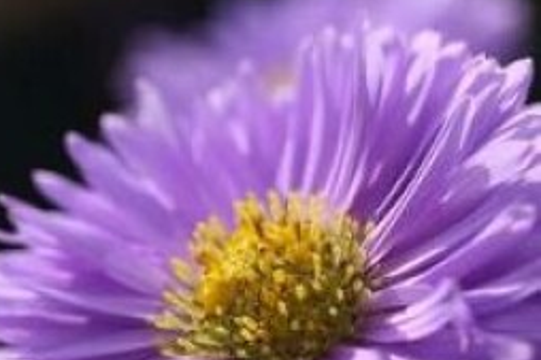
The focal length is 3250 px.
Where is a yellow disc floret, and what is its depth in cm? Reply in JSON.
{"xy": [267, 286], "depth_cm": 18.2}
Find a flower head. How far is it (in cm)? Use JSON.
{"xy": [343, 5], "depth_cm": 27.0}
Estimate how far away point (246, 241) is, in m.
0.180
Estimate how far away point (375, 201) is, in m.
0.175
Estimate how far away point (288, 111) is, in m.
0.180
